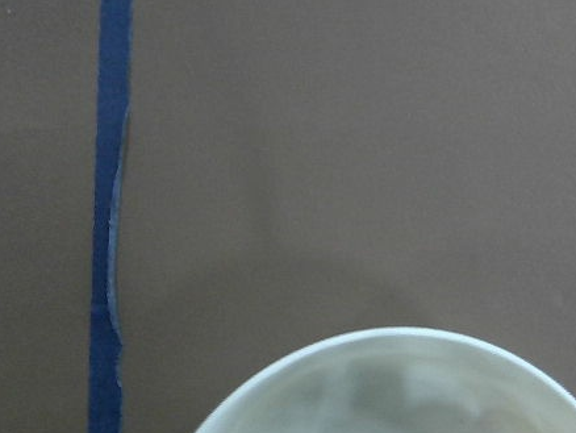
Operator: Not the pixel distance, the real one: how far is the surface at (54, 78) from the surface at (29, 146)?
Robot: 2.3 cm
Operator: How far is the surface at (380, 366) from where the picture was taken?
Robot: 17.7 cm
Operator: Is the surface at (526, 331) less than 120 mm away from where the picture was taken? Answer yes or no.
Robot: no
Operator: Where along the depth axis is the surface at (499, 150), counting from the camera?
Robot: 19.4 cm
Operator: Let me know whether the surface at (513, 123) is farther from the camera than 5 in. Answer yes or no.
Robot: yes
